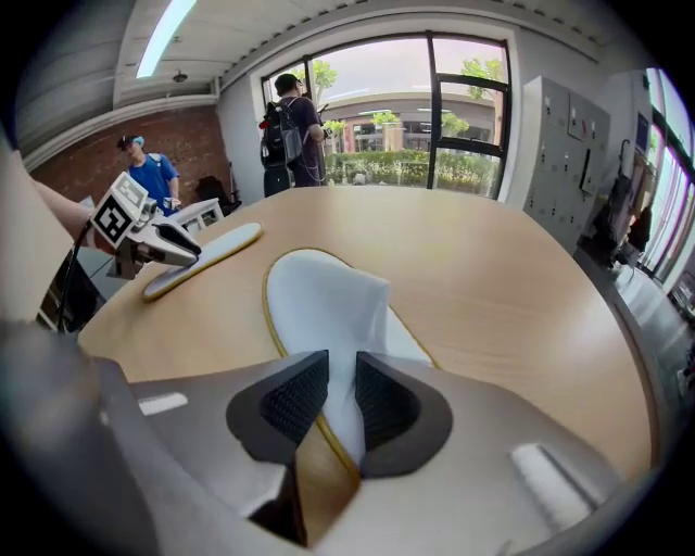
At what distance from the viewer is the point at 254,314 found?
0.509ft

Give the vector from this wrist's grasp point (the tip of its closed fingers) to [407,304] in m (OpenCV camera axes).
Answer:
(0.066, -0.023, 0.042)

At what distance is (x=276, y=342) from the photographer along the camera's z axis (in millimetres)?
125

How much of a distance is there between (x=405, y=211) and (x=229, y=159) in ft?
12.840

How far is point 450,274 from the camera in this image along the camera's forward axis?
0.576 ft

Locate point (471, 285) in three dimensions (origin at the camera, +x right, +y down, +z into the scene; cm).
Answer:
(14.2, 1.4, 15.7)

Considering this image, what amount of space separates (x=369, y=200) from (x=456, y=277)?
349mm

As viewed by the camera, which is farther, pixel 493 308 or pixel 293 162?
pixel 293 162

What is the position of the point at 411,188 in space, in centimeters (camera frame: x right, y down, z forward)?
(24.5, -31.8, 55.0)

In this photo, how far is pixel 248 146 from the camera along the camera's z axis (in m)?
2.191

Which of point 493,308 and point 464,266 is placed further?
point 464,266

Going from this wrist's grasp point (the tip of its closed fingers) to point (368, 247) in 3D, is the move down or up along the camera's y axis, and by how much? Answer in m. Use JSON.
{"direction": "up", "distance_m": 0.091}

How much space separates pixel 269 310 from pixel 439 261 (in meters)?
0.206

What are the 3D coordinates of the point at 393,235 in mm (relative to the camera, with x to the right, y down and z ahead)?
(79, -63, 261)

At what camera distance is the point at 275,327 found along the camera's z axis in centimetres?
13.1

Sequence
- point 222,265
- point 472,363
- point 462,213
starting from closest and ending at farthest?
point 472,363 < point 222,265 < point 462,213

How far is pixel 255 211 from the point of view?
1.610 ft

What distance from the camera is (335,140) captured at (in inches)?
79.78

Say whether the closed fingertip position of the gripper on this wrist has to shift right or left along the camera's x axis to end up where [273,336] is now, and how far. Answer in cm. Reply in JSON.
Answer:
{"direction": "left", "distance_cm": 5.6}

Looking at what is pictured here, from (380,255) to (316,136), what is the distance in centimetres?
128.2

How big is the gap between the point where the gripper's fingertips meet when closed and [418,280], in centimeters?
11.9

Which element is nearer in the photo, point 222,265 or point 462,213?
point 222,265

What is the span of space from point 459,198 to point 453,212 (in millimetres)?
181

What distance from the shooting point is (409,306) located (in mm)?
146

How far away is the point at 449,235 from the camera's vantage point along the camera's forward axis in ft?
0.821

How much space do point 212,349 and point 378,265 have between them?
203mm

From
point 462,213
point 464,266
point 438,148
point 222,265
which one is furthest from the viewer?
point 438,148
